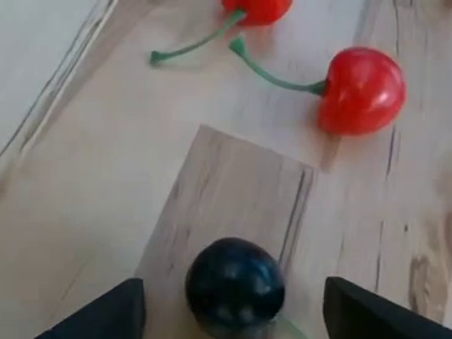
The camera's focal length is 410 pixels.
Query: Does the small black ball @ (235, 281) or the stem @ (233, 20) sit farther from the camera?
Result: the stem
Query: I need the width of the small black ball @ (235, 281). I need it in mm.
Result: 24 millimetres
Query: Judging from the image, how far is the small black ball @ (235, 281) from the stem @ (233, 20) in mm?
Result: 90 millimetres
